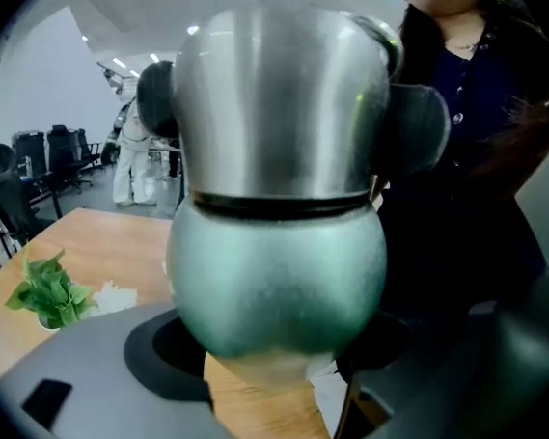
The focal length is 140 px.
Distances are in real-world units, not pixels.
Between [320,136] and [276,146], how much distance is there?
0.013 meters

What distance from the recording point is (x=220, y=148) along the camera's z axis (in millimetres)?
38

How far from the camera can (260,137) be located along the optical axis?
0.036 m

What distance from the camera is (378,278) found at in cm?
4.5

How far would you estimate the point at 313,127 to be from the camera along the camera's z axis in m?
0.036

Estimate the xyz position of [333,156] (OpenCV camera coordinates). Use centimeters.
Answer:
(1.7, -1.8, 3.8)

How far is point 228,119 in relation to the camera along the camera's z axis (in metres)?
0.035

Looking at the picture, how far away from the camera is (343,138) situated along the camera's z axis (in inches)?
1.50

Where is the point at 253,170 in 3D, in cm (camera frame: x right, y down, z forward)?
(-0.6, -1.3, 3.8)

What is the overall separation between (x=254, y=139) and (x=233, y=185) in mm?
14

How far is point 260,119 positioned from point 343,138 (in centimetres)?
2.4

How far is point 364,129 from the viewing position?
3.9cm

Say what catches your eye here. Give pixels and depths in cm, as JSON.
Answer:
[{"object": "steel lid", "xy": [279, 102], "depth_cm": 3.3}]

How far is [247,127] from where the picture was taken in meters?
0.035
